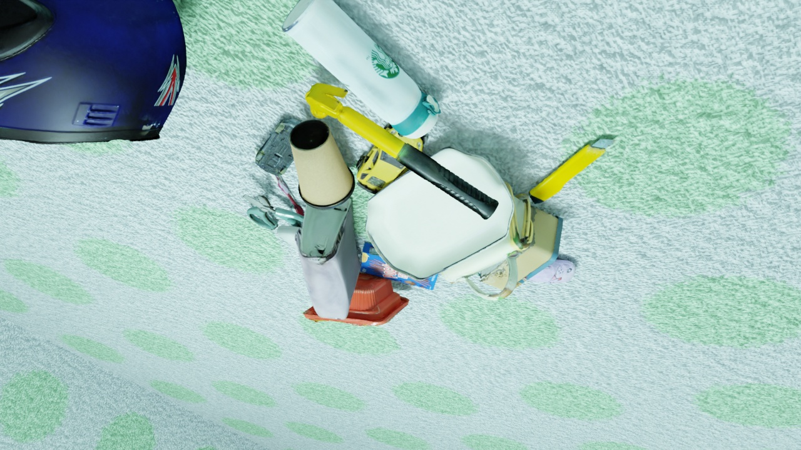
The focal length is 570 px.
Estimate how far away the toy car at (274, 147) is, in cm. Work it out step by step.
Edge pixels: (299, 121), (264, 170)
Real span across the view ≈ 9.6 cm
Apparent span = √((299 - 264)² + (170 - 121)²) = 60 px
Distance from the camera = focal length · real span / apparent span = 570 · 9.6 / 60 = 91.2 cm
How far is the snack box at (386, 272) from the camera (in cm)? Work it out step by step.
Edge pixels: (361, 254), (433, 289)
Real span across the view ≈ 16.1 cm
Apparent span = √((433 - 361)² + (289 - 254)²) = 80 px
Distance from the camera = focal length · real span / apparent span = 570 · 16.1 / 80 = 114.7 cm
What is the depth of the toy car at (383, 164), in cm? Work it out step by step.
Edge pixels: (420, 137), (373, 193)
Real span across the view ≈ 11.2 cm
Apparent span = √((420 - 373)² + (193 - 137)²) = 73 px
Distance from the camera = focal length · real span / apparent span = 570 · 11.2 / 73 = 87.5 cm
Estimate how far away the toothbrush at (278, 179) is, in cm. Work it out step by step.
Edge pixels: (260, 152), (302, 215)
Real span across the view ≈ 13.5 cm
Apparent span = √((302 - 260)² + (215 - 152)²) = 76 px
Distance from the camera = focal length · real span / apparent span = 570 · 13.5 / 76 = 101.2 cm
